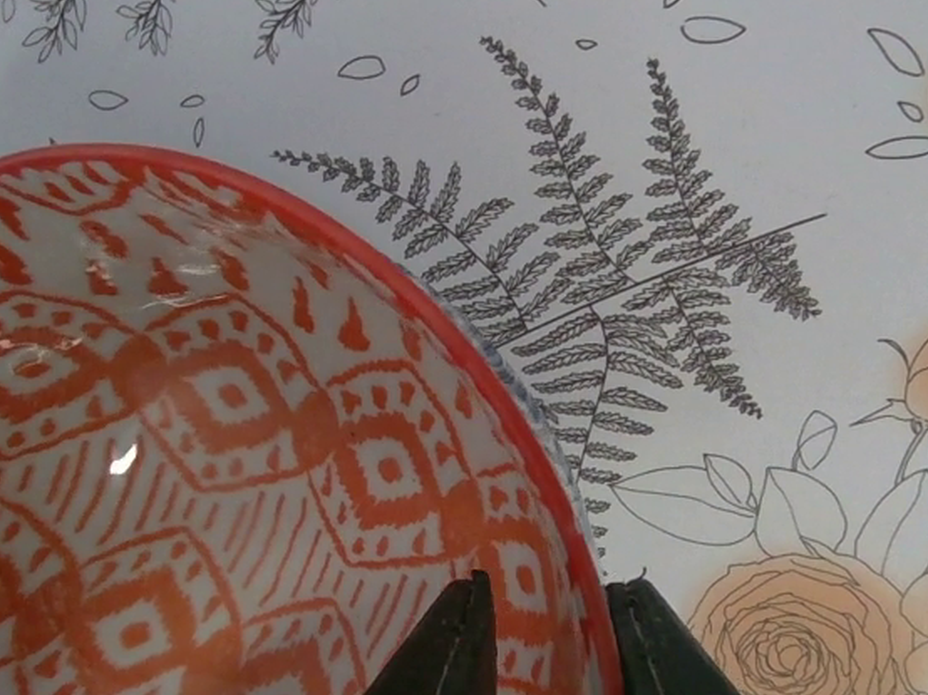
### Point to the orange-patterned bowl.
(123,474)

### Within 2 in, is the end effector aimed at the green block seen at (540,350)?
Green block not visible

